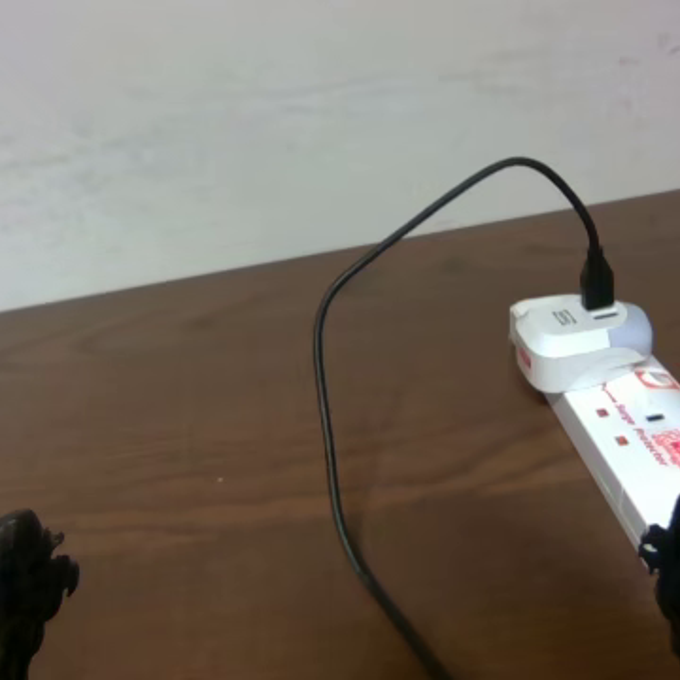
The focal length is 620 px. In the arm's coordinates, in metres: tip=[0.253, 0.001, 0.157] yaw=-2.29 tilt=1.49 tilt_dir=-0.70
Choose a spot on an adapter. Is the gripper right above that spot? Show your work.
Adapter: pixel (569, 339)
Where the gripper would land: below the image
Error right in the image: about 0.102 m
Error up in the image: about 0.220 m
Image right, in the arm's axes = (cos(yaw), sin(yaw)) = (cos(-2.29), sin(-2.29)) = (-0.659, -0.752)
Image up, in the arm's axes = (-sin(yaw), cos(yaw)) = (0.752, -0.659)
Move = error right * image right + error up * image up = 0.102 * (-0.659, -0.752) + 0.220 * (0.752, -0.659) = (0.098, -0.222) m
New position = tip + move = (0.253, 0.001) + (0.098, -0.222) = (0.351, -0.221) m
Distance to move = sqrt(0.098^2 + (-0.222)^2) = 0.243 m
Lined up (within 0.02 m)? 0.243 >= 0.02, so no
